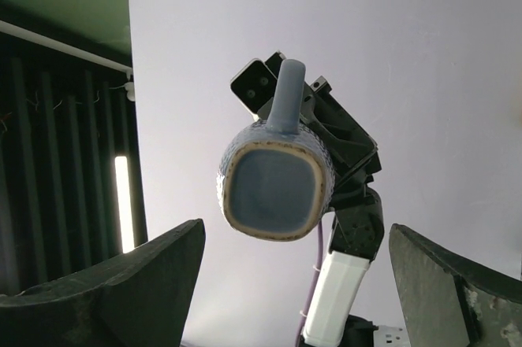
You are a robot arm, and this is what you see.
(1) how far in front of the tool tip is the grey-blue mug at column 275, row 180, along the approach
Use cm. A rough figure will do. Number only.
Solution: 1
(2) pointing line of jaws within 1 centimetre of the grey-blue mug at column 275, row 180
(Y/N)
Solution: N
